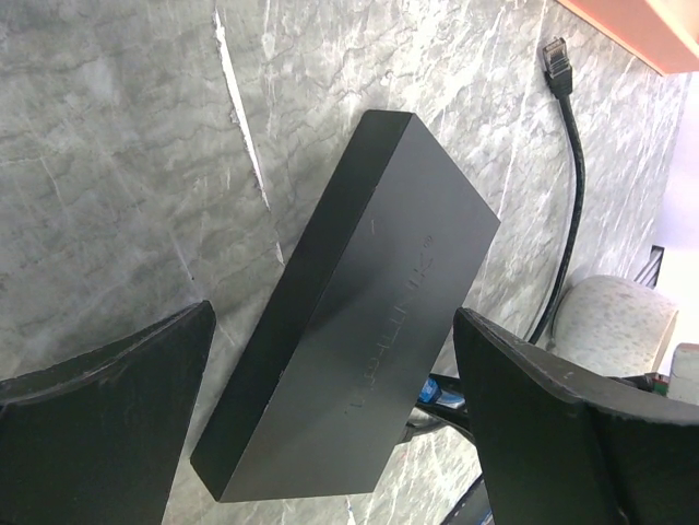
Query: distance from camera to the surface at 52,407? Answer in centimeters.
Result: It's 7.1 cm away.
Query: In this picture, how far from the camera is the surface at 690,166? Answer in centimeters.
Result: Roughly 59.4 cm from the viewpoint.
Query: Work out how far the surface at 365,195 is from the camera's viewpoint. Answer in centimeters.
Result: I'd estimate 16.1 cm.
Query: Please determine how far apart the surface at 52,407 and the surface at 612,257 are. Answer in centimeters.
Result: About 55.7 cm.
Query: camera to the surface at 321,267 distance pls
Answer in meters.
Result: 0.161 m, roughly.
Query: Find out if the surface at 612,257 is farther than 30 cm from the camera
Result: yes
